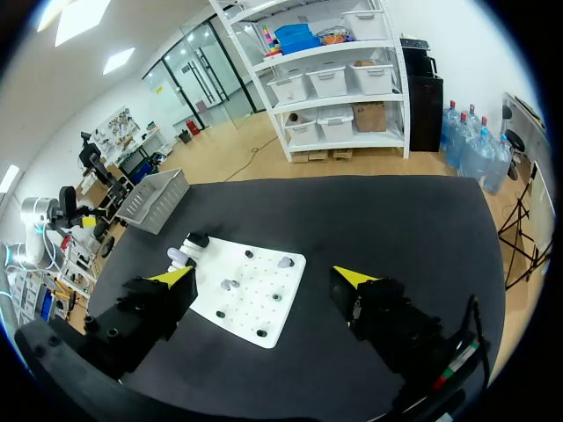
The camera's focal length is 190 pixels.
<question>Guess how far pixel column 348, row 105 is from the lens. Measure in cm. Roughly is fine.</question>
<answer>About 138 cm.</answer>
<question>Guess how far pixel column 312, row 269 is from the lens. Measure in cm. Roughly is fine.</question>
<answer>About 27 cm.</answer>
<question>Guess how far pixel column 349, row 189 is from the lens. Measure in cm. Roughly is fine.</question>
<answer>About 35 cm.</answer>
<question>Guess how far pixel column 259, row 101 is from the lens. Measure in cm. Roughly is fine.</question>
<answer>About 326 cm.</answer>
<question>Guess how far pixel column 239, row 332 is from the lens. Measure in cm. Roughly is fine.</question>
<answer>About 23 cm.</answer>
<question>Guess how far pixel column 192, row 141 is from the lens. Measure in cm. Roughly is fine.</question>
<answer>About 385 cm.</answer>
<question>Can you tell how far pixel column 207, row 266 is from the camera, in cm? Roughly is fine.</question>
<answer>About 35 cm.</answer>
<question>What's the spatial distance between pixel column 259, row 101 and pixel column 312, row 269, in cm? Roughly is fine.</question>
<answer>About 368 cm.</answer>
